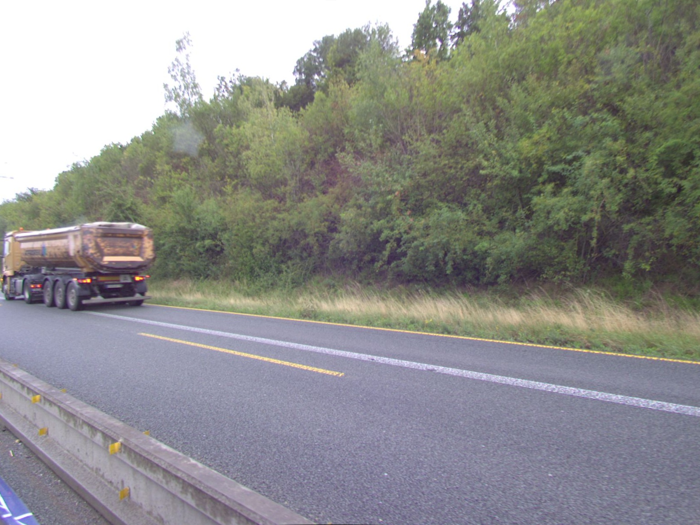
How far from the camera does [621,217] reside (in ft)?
34.8

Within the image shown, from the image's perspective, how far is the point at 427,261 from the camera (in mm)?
13734

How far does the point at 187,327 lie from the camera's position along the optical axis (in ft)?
34.6

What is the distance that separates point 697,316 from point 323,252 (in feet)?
40.3

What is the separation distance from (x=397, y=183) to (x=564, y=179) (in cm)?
529

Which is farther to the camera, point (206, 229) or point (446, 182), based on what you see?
point (206, 229)

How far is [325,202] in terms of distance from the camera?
17.2 metres

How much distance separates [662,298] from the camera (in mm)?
10017

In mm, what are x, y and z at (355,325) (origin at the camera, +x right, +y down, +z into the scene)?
(128, 1513, 10801)

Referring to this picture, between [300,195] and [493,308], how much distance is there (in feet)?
39.6

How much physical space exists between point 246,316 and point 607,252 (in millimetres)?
9553

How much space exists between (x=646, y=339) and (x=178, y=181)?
2989 cm

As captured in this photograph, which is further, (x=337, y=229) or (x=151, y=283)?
(x=337, y=229)

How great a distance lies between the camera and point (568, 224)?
34.6 feet

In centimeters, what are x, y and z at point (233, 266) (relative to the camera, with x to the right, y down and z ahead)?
(-537, 19, 1983)

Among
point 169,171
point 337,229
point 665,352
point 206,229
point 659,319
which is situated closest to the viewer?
point 665,352

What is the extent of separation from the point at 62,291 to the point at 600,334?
1671 cm

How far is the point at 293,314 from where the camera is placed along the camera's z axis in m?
12.8

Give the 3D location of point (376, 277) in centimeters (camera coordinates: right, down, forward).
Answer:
(90, 52, 1536)

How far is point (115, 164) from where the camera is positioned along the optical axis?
1740 inches

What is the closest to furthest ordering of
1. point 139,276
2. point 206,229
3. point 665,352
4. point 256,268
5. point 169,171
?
point 665,352 < point 139,276 < point 256,268 < point 206,229 < point 169,171

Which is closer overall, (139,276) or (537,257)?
(537,257)

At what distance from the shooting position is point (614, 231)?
1081 centimetres
